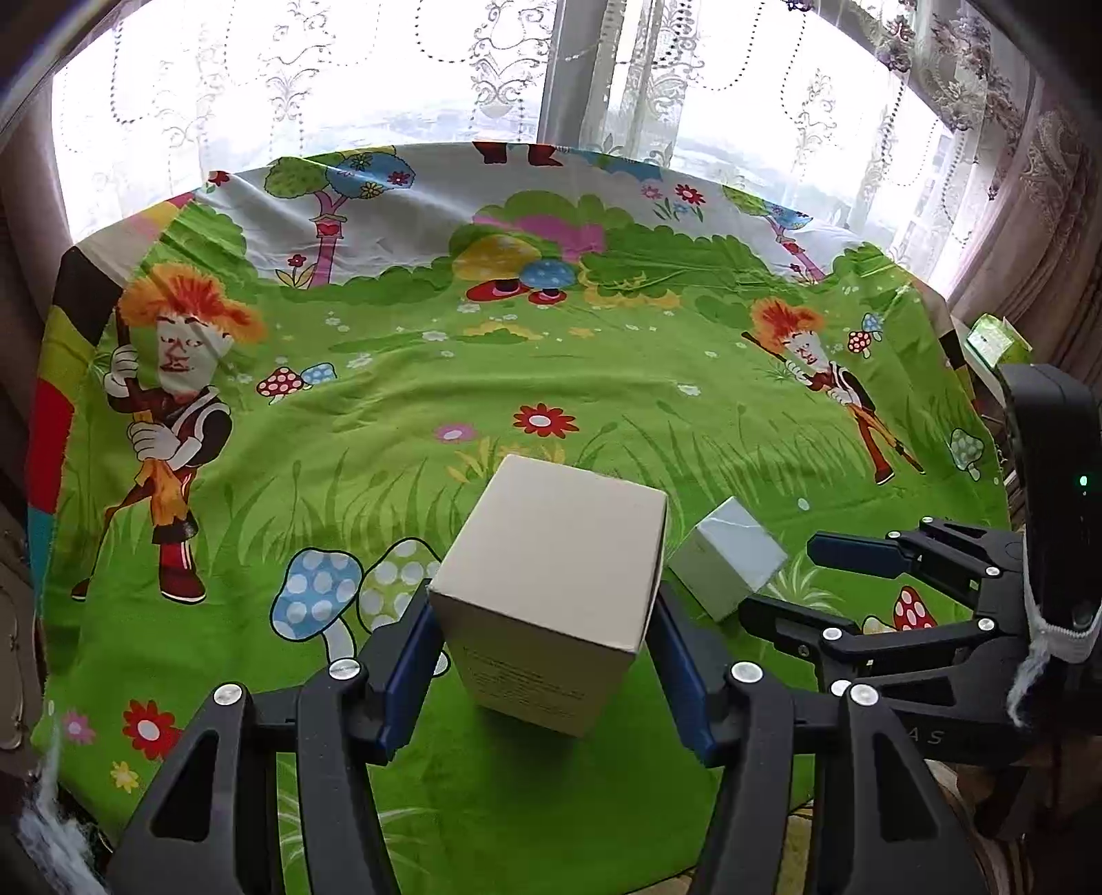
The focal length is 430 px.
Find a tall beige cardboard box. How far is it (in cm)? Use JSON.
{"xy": [552, 593], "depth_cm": 9.4}
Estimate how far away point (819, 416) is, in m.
0.331
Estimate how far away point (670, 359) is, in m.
0.345
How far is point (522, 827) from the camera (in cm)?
12.8
